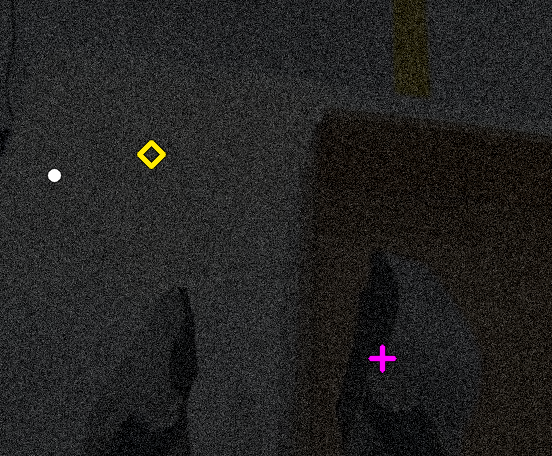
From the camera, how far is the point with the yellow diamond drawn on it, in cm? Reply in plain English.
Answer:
From the viewpoint of this photo, the point with the yellow diamond drawn on it is 33.4 centimetres away.
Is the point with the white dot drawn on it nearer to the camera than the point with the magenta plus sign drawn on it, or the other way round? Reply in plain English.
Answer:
Checking the point with the magenta plus sign drawn on it against the point with the white dot drawn on it, the one with less depth is the point with the magenta plus sign drawn on it.
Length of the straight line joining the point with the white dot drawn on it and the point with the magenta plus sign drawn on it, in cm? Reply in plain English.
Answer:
The distance of the point with the white dot drawn on it from the point with the magenta plus sign drawn on it is about 29.4 centimetres.
